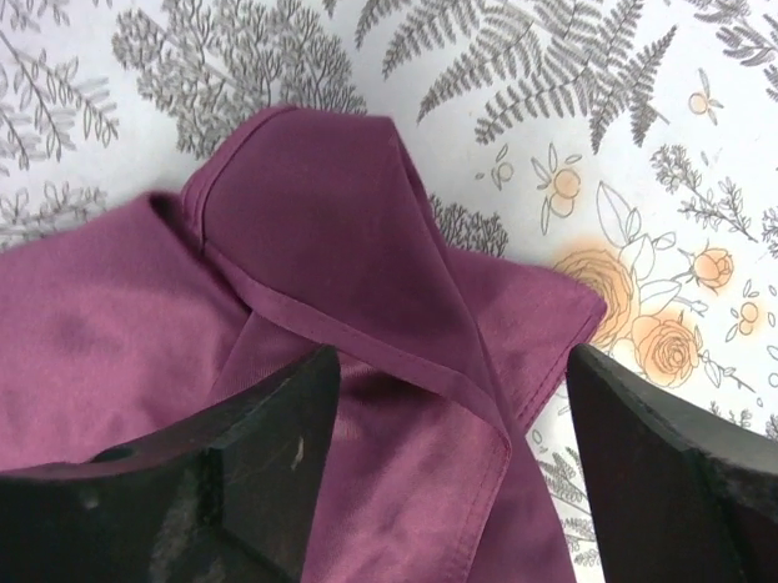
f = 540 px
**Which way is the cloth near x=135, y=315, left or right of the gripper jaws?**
left

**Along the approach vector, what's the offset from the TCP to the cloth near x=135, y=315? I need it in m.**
0.006 m

